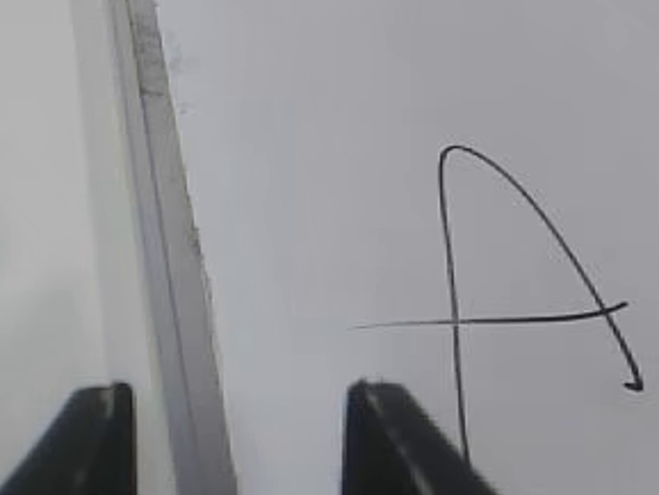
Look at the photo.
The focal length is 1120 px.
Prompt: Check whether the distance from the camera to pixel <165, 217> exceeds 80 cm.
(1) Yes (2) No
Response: 2

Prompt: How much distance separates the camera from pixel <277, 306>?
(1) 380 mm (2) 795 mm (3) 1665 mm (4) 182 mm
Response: 1

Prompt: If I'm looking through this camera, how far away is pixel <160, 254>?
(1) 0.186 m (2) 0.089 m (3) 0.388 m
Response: 3

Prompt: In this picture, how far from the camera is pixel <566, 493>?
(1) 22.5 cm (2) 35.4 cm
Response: 2

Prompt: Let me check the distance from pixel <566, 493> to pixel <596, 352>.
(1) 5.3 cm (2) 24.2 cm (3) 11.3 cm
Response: 1

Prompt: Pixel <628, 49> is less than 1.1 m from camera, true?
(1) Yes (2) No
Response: 1

